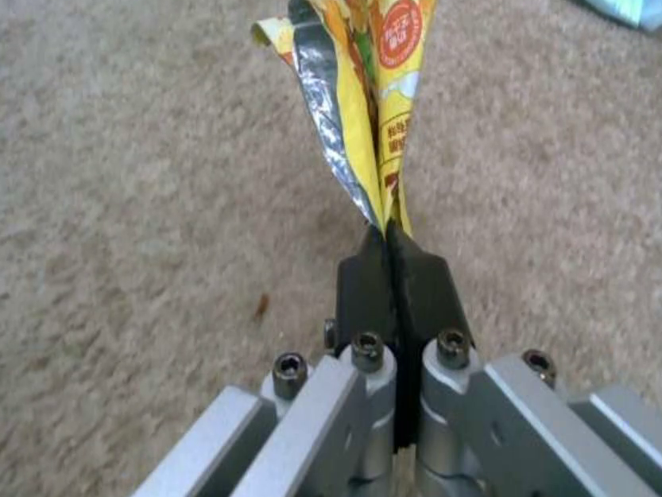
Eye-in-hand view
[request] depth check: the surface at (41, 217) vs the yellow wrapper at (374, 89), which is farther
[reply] the surface at (41, 217)
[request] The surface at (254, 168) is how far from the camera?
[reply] 8 in
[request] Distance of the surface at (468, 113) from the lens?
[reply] 8 in
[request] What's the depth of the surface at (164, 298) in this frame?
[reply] 7 in
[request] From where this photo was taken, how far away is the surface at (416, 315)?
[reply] 4 in
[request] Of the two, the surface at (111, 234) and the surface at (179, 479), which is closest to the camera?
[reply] the surface at (179, 479)
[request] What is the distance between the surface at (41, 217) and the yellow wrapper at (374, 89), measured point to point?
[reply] 7 in
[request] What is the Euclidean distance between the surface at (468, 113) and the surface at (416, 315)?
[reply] 6 in
